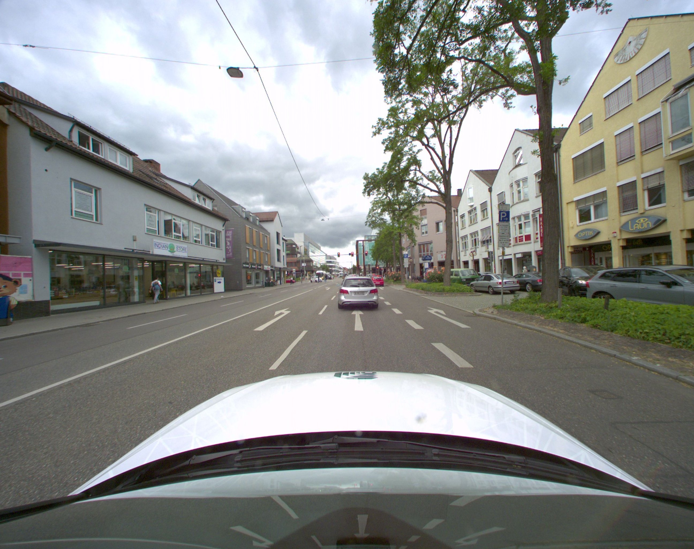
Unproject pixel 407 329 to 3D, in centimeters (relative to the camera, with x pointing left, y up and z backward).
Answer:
(-152, -153, -717)

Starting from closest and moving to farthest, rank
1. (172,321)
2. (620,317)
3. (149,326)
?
(620,317) < (149,326) < (172,321)

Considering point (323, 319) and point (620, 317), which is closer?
point (620, 317)

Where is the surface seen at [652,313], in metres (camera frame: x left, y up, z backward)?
(-5.98, -0.80, -5.16)

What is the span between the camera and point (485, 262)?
115 feet

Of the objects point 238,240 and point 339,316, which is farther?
point 238,240

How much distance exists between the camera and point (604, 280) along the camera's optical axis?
9.83 meters

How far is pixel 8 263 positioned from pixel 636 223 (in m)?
31.9

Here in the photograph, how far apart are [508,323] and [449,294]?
9.85 metres

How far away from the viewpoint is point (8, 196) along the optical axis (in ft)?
37.0

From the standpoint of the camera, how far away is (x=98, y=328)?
29.9 ft

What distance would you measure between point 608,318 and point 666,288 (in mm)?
4603

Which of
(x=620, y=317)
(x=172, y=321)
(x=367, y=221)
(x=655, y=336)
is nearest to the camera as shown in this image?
(x=655, y=336)

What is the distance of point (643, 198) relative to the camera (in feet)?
51.6

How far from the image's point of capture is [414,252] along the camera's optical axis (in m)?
54.4

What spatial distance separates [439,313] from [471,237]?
3259cm

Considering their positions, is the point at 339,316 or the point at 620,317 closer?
the point at 620,317

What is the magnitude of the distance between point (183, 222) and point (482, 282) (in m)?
24.5

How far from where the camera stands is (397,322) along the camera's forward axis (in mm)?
8282

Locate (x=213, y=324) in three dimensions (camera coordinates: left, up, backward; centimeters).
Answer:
(445, -163, -837)

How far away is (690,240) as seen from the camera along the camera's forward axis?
15424 millimetres

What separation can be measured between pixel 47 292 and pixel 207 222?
1457 cm

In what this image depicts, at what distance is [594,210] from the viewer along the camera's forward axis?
62.4 ft
